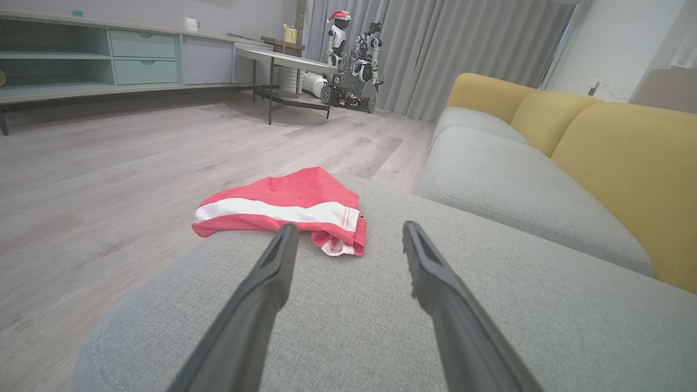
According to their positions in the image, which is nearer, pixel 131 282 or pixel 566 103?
pixel 131 282

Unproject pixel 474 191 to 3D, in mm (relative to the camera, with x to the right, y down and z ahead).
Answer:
(318, -41, 670)

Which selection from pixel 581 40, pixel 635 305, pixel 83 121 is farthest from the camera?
pixel 581 40

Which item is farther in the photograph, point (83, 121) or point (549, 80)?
point (549, 80)

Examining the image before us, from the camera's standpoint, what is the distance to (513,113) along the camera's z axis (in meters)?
2.47

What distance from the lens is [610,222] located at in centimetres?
66.4

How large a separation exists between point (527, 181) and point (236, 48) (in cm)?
219.1

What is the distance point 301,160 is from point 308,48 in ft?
9.52

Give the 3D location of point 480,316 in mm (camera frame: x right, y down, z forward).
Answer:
(33, 27, 65)

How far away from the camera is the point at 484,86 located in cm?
254.5

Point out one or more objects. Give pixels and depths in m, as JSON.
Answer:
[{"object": "grey sofa cushion", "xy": [353, 321], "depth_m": 0.245}]

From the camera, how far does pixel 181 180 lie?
1.09 m

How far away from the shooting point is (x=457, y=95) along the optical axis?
270.2 cm

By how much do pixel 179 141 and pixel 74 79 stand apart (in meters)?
0.71

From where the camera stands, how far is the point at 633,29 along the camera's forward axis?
1.55 m

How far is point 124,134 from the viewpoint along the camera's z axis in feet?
4.47

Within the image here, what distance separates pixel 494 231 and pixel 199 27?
2.66 metres

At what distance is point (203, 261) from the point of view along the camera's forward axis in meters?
0.29
